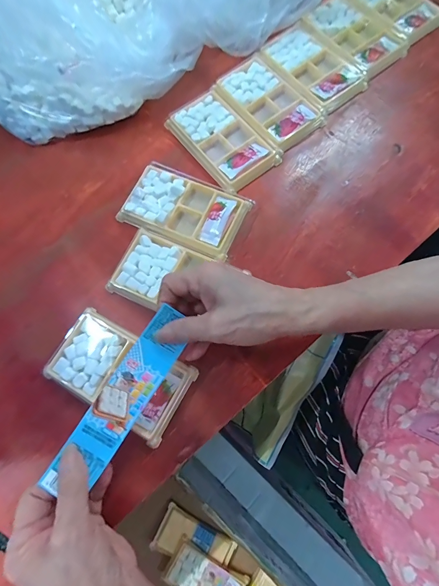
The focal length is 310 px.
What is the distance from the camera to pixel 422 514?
0.792 feet

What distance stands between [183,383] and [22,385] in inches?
6.77

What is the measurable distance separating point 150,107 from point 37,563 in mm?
464

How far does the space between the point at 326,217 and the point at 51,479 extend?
0.362 metres

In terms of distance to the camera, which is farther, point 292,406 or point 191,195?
point 292,406

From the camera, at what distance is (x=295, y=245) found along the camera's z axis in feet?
1.141

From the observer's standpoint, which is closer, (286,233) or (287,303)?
(287,303)

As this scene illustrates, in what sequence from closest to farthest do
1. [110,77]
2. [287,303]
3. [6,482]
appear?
1. [287,303]
2. [6,482]
3. [110,77]

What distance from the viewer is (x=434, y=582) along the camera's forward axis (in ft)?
0.708

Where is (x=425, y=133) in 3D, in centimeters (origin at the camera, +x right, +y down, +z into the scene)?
(25.1, -19.4, 37.7)

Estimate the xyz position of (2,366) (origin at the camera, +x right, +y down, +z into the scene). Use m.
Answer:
(-0.232, 0.078, 0.330)

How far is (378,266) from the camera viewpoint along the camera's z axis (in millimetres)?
337

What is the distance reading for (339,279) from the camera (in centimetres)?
33.8

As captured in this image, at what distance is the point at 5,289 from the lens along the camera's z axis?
0.357m

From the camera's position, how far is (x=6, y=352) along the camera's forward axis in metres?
0.336

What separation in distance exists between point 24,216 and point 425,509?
493 mm

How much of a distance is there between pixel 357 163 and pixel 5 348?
0.453 meters

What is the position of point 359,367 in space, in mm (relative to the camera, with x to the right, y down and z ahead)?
(191, 102, 423)

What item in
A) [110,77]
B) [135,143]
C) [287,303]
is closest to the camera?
[287,303]

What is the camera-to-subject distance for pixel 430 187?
35.8 cm

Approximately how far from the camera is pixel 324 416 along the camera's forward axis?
0.438m

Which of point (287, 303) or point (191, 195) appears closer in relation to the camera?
point (287, 303)

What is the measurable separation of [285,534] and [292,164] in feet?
2.222
